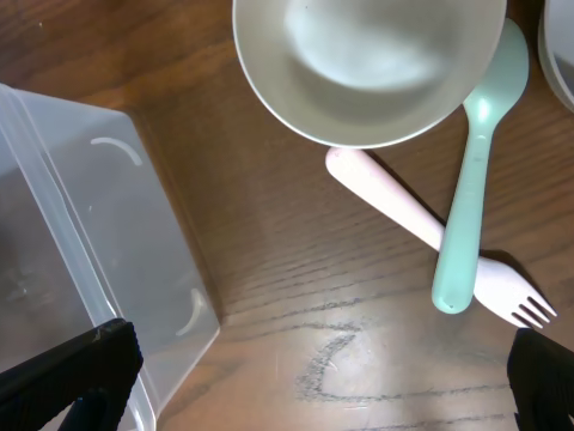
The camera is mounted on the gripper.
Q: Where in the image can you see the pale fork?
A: (384,196)
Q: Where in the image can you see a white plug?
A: I'd need a view that shows the white plug, and this one doesn't.
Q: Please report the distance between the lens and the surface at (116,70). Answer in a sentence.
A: It's roughly 25.6 cm from the lens.
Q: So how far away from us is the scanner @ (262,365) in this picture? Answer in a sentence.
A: I don't see any scanner in this image.
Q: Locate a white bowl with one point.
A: (371,60)
